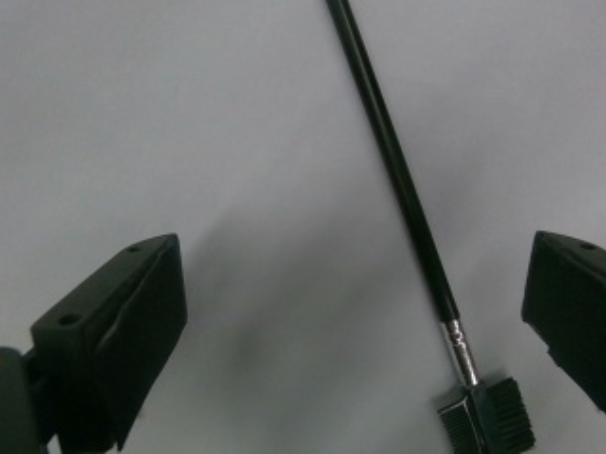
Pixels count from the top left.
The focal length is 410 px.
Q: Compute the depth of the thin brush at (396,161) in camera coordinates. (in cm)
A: 11.6 centimetres
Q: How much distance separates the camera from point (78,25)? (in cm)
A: 11.1 centimetres
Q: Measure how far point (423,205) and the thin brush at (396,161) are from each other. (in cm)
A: 1.5 centimetres
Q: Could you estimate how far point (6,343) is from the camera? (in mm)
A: 115 millimetres
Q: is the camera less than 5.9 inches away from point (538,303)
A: Yes
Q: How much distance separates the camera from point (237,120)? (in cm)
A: 11.5 centimetres
